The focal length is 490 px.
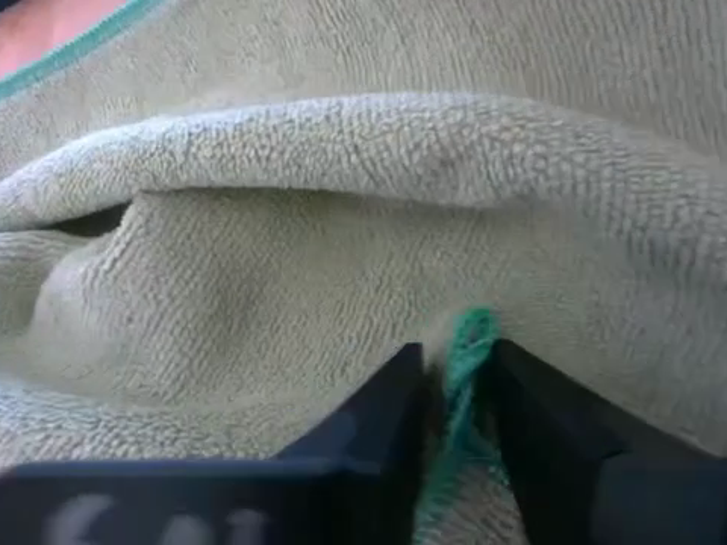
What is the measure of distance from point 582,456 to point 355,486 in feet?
0.110

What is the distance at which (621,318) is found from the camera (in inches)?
3.73

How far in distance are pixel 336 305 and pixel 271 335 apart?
19mm

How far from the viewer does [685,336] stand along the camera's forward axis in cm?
8.9

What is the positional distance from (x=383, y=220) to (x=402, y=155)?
0.021 m

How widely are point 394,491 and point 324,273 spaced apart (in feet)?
0.240

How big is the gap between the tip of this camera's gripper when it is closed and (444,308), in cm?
1.3

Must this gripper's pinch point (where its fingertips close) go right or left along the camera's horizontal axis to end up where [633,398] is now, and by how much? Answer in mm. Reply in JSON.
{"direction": "right", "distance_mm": 31}

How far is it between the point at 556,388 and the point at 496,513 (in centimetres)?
3.0

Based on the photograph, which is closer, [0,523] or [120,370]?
[0,523]

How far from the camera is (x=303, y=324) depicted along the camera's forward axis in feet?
0.412

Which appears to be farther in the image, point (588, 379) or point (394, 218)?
point (394, 218)

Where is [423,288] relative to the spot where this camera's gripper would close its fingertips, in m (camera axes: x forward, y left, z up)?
(0.007, 0.006, 0.016)

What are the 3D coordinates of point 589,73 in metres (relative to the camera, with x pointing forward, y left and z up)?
(0.118, -0.057, 0.050)

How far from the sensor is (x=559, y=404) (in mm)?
71

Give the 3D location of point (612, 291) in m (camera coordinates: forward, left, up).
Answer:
(0.097, -0.051, -0.004)

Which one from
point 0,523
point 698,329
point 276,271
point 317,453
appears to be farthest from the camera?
point 276,271

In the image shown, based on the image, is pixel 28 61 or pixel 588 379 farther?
pixel 28 61

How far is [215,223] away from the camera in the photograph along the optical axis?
13.4 cm

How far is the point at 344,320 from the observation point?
12.1cm

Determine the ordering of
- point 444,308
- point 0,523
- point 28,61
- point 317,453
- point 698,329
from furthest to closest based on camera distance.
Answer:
1. point 28,61
2. point 444,308
3. point 698,329
4. point 317,453
5. point 0,523

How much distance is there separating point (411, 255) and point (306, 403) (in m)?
0.043

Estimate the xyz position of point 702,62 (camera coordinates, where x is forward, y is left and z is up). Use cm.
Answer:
(10.6, -7.8, 4.9)

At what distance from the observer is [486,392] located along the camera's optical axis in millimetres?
100

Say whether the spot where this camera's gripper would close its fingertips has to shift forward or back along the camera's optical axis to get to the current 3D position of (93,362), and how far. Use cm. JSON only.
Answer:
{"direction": "forward", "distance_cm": 3.5}

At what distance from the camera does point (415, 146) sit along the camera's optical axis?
10.5 cm

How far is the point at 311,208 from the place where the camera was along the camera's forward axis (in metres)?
0.131
